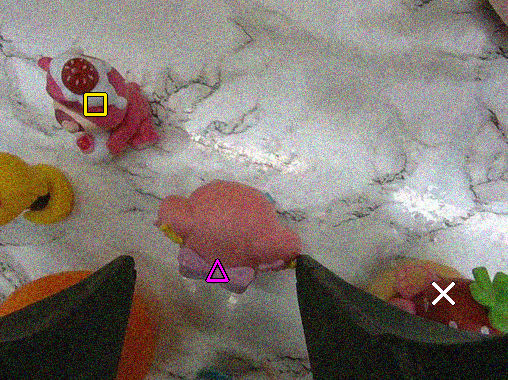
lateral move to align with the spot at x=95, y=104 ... left by 1.9 inches
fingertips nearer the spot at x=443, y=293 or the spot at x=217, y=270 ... the spot at x=217, y=270
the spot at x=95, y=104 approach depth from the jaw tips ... 1.9 inches
